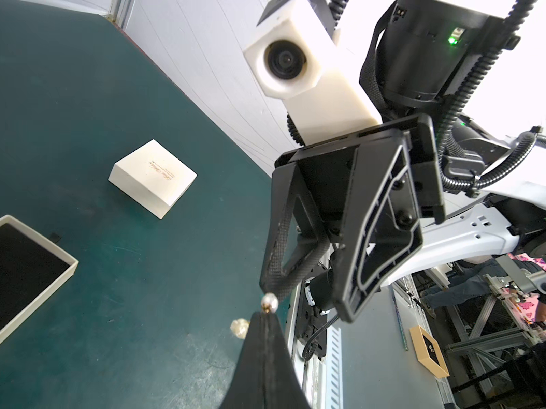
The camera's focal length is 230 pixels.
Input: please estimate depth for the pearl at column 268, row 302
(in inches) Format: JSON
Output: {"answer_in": 4.1}
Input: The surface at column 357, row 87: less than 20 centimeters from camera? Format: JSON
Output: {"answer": true}
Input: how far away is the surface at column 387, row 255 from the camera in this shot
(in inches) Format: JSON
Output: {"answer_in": 5.1}
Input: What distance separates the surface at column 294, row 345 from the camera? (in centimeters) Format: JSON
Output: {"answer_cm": 39.1}
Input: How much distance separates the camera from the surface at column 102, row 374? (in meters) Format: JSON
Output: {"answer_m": 0.215}
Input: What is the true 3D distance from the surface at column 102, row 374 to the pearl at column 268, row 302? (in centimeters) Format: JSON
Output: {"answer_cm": 22.4}
